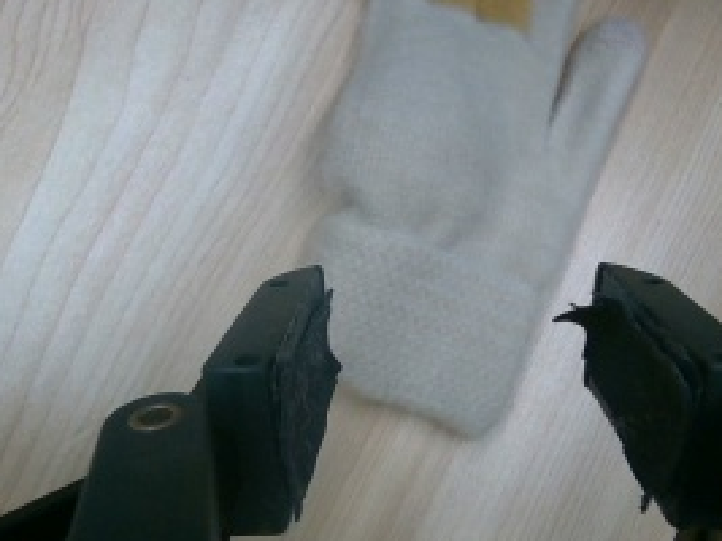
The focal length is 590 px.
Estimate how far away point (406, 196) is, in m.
0.18
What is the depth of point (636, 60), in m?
0.22
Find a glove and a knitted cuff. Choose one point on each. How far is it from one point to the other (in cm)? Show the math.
Glove: pixel (471, 128), depth ≈ 18.2 cm
Knitted cuff: pixel (436, 315), depth ≈ 18.3 cm
Offset across the image ≈ 5.9 cm
Depth offset = 18.3 − 18.2 = 0.1 cm
Distance = √(offset across the image² + depth offset²) = √(5.9² + 0.1²) = 5.9 cm
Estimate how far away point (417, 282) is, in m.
0.18
